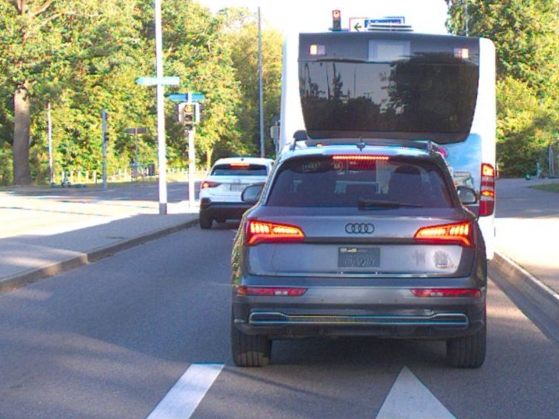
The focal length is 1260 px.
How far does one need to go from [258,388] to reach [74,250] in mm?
11269

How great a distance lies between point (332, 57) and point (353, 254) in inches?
239

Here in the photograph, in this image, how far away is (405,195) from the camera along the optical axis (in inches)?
345

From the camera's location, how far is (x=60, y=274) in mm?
17017

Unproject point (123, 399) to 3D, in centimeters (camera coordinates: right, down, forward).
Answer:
(-98, 114, 815)

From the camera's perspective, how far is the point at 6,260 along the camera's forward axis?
17543 mm

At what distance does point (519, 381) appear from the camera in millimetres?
8656

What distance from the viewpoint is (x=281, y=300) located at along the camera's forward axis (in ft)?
28.5

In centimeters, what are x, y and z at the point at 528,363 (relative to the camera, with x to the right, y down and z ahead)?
(188, 112, 945)

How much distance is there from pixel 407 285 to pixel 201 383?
60.7 inches

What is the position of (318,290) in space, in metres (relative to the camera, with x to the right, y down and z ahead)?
(0.27, 0.52, 8.63)

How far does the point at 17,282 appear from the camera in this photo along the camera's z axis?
15346 millimetres

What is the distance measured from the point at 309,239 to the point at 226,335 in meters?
2.46

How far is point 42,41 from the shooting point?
73.1 meters

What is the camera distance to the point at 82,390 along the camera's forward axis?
28.0ft

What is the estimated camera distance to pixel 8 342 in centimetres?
1064

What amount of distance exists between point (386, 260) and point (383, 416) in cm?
135
